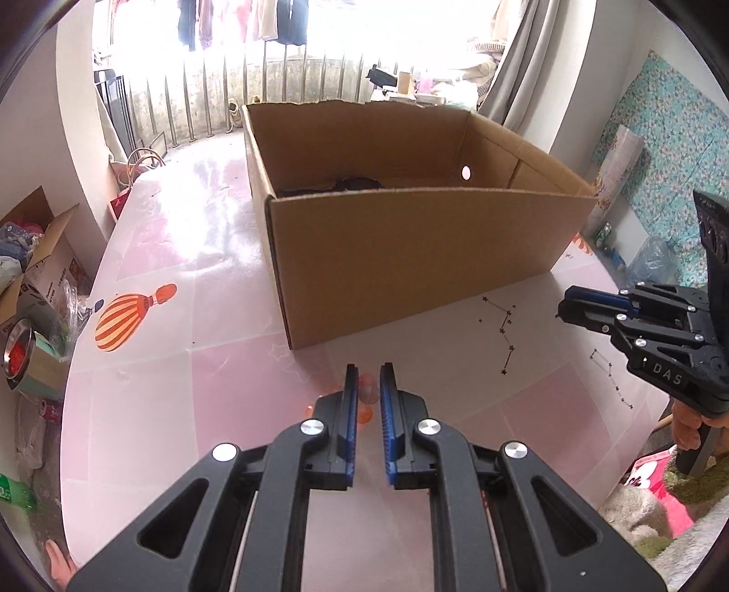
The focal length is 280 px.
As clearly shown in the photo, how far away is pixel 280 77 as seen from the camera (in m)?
1.46

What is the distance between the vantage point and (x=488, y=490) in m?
0.06

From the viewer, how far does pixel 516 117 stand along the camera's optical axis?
3.661 feet

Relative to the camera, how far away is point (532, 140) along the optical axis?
1.13 m

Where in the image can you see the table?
[182,254]

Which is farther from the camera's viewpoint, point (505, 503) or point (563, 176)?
point (563, 176)

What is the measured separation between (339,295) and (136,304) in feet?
0.61

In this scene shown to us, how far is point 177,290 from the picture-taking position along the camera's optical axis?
20.0 cm

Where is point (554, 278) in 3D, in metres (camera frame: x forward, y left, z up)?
(0.267, -0.218, 0.033)

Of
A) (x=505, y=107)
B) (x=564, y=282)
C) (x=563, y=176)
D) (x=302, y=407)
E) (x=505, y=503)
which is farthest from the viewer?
(x=505, y=107)

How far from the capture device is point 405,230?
0.13 metres

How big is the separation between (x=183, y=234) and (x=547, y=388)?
36.9 cm

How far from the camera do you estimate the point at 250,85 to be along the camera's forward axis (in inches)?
56.01

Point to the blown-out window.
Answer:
(346, 41)

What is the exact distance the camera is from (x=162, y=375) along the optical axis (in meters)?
0.15

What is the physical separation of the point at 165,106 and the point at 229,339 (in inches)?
86.55

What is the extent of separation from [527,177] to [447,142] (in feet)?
0.40

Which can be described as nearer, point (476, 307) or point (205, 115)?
point (476, 307)

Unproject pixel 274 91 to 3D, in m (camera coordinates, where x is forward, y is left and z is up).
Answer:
(1.535, 0.663, 1.595)
